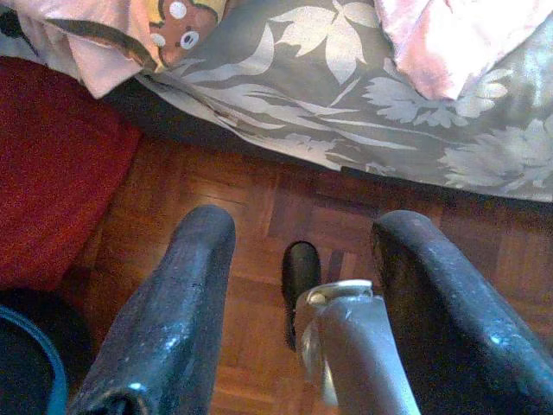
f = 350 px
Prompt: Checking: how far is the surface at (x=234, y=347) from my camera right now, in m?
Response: 0.656 m

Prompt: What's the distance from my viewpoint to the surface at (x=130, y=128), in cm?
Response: 57.4 cm

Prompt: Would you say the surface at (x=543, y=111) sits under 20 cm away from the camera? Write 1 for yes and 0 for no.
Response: 0

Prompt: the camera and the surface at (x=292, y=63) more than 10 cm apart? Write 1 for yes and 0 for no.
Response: 1

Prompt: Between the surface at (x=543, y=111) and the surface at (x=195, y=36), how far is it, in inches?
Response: 10.9 in

